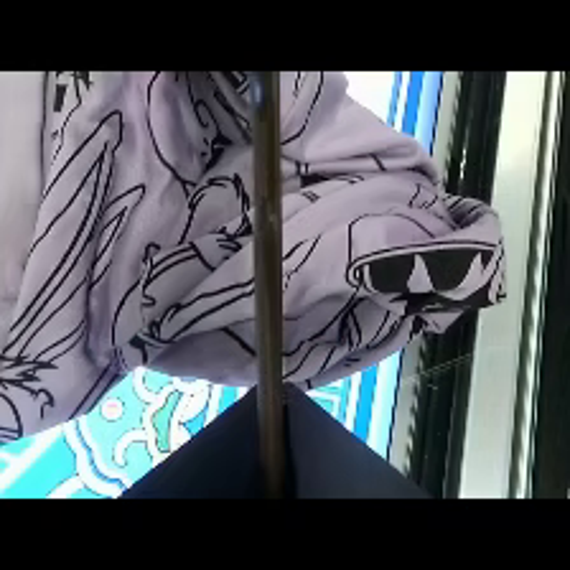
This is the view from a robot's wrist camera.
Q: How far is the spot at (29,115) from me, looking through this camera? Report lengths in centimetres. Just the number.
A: 33.0
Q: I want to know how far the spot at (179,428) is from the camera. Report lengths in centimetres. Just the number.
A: 33.3
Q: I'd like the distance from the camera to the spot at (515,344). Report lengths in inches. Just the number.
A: 14.3
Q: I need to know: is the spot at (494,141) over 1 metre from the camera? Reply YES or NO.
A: NO
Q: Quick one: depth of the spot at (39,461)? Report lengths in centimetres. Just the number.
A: 32.3
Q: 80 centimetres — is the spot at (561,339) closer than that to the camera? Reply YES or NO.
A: YES
